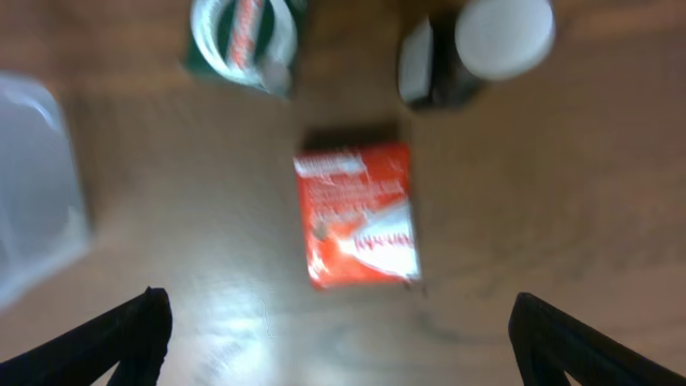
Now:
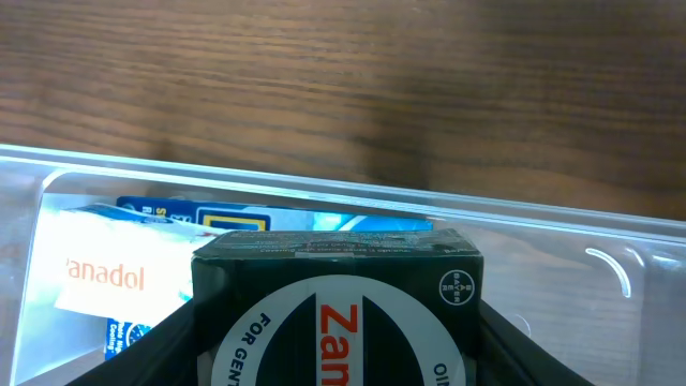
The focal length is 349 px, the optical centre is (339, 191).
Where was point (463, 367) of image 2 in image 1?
moved
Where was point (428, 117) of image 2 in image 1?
out of view
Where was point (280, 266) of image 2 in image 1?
moved
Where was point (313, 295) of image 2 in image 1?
moved
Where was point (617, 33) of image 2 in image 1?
out of view
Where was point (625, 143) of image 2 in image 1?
out of view
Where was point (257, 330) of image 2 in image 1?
moved
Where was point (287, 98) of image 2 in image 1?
out of view
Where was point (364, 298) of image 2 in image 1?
moved
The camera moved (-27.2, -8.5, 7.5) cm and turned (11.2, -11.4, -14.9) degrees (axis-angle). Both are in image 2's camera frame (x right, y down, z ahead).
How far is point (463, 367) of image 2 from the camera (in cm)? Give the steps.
Match in image 1: it moved, so can't triangulate
Estimated depth ≈ 7.4 cm
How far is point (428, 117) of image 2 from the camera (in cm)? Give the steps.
Match in image 1: out of view, so can't triangulate
Estimated depth ≈ 20.1 cm
